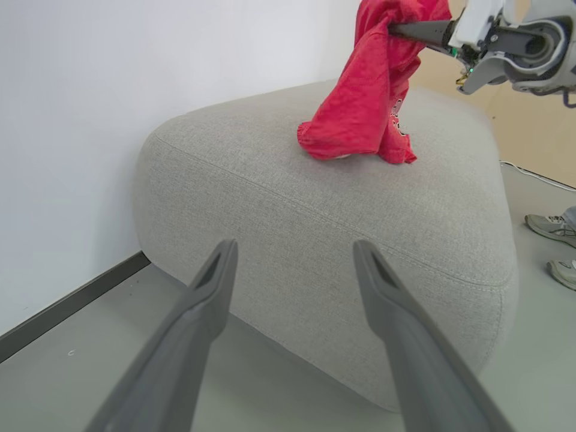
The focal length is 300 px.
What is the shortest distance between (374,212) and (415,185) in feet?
0.261

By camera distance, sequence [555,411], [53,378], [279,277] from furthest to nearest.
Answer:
1. [555,411]
2. [53,378]
3. [279,277]

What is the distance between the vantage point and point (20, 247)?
1.275 ft

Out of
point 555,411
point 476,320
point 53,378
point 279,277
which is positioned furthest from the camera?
point 555,411

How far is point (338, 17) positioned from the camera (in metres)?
0.765

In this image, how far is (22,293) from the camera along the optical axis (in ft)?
1.381

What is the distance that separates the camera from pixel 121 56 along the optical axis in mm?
375

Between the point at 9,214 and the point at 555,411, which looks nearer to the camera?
the point at 9,214

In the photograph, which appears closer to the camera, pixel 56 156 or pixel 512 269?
pixel 512 269

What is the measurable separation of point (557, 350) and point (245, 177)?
2.562ft

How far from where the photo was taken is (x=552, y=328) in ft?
2.163

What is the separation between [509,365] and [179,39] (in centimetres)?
84.5

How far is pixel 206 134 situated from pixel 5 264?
31.2cm

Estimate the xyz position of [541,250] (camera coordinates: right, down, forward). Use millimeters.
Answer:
(854, 118, 928)

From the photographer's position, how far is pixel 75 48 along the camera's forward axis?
328mm

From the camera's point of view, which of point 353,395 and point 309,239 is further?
point 353,395

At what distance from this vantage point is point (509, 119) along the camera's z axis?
1443mm

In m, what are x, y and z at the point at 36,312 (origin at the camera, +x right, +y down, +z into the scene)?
(-0.387, 0.149, 0.456)

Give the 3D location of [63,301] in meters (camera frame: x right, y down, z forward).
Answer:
(-0.364, 0.139, 0.483)

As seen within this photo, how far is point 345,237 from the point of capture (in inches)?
12.10

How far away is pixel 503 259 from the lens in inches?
11.66

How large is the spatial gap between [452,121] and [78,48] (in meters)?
0.670

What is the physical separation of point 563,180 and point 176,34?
75.89 inches
